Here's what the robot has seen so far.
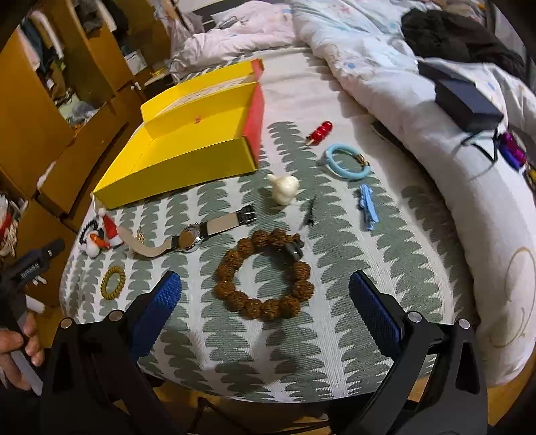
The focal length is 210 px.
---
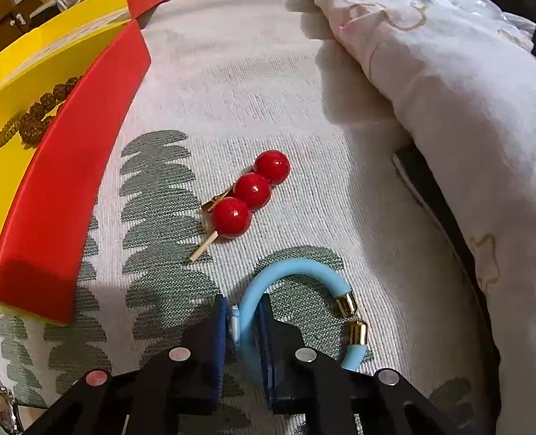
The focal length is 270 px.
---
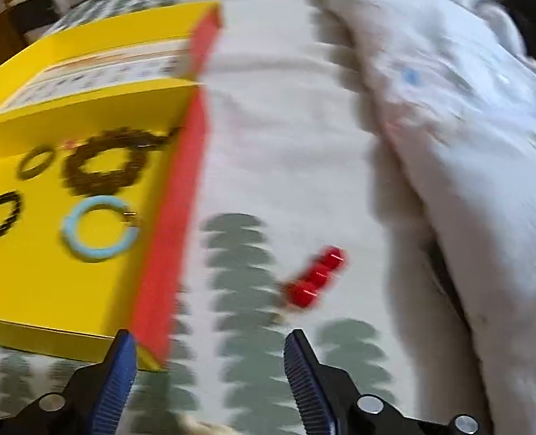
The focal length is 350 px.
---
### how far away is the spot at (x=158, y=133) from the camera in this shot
35.0 centimeters

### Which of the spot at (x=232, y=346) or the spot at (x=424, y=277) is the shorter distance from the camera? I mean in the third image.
The spot at (x=232, y=346)

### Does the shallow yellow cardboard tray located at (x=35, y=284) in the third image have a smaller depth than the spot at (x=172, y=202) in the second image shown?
Nope

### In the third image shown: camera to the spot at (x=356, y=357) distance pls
21.3 centimeters

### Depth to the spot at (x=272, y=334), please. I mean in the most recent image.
21.8 centimeters

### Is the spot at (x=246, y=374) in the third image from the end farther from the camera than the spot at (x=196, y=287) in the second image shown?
Yep

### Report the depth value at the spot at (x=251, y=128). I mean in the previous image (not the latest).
17.1 centimeters

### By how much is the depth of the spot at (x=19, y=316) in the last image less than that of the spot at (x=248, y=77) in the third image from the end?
27.4 centimeters

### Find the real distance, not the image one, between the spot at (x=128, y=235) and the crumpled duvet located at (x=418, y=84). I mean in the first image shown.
47.0 centimeters

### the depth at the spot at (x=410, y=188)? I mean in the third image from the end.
21.7 centimeters

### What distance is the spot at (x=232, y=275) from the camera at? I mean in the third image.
24.3 centimeters

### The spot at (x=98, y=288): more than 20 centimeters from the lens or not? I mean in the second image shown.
Nope

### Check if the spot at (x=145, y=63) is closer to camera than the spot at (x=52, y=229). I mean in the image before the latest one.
Nope

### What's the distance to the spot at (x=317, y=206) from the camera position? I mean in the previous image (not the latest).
14.9 centimeters

